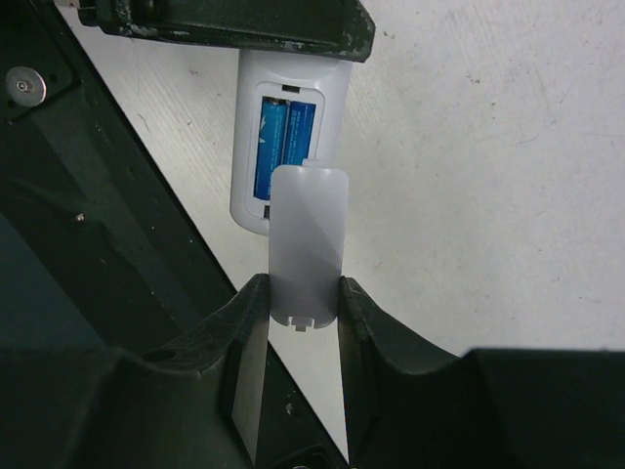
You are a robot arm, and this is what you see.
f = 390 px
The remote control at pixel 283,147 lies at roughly 15.9 cm from the camera.
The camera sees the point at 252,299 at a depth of 11.1 cm.
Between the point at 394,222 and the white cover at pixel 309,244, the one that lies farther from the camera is the point at 394,222.
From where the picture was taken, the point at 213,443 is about 6.4 cm away.
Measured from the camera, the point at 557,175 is 33.9 cm away.
